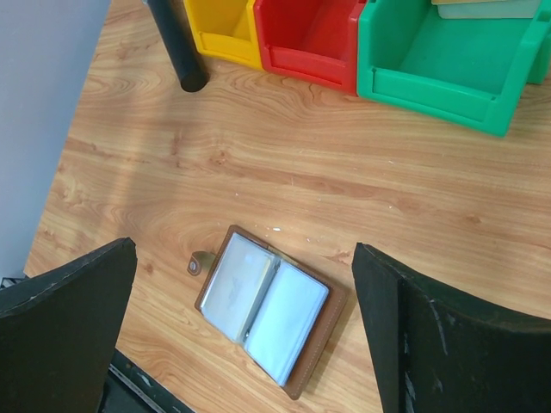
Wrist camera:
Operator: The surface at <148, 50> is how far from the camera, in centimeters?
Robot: 58.5 cm
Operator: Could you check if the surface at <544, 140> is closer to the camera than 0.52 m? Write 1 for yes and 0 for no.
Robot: 1
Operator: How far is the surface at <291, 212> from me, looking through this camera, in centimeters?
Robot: 37.5 cm
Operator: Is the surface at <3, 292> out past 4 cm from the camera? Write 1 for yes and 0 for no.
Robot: 1
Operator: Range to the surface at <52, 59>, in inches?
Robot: 26.7 in
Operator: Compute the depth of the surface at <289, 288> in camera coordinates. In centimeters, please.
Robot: 34.2 cm
